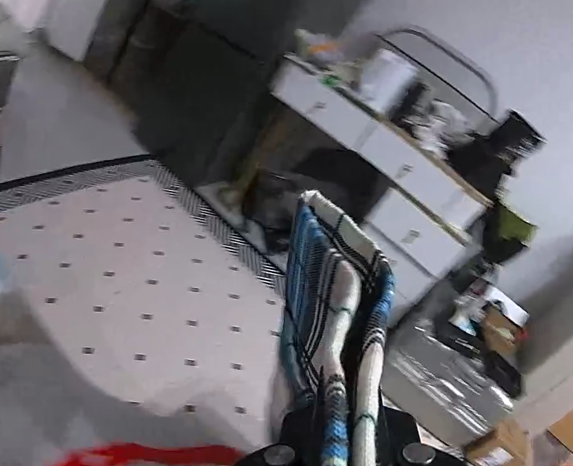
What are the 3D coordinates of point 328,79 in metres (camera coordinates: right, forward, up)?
(0.127, 1.245, 0.520)

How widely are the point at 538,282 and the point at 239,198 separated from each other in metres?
1.34

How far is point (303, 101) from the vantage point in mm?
1293

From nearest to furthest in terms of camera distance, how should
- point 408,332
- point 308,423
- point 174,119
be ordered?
point 308,423 < point 408,332 < point 174,119

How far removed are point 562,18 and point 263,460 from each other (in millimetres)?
1782

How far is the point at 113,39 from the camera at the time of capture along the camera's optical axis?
65.98 inches

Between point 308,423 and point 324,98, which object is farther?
point 324,98

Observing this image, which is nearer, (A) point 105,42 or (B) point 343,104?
(B) point 343,104

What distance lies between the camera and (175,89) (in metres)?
1.54

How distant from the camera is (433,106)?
128.9cm

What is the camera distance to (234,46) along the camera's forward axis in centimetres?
135.8

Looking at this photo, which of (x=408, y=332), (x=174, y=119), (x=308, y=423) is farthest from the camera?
(x=174, y=119)

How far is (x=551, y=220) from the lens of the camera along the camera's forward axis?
4.410 feet

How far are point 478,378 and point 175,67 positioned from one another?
1.65 metres

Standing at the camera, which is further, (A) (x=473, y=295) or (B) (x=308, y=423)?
(A) (x=473, y=295)

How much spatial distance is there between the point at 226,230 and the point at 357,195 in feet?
1.67

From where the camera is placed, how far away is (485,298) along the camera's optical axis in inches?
49.82

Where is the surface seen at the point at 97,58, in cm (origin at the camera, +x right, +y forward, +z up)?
(-101.7, 174.9, 93.6)

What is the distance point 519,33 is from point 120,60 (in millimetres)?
1792

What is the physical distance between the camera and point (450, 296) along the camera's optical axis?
3.849 ft

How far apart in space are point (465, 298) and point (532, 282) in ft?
1.78

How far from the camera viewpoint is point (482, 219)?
1310 millimetres

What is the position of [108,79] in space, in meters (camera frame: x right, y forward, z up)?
(-0.935, 1.758, 0.803)
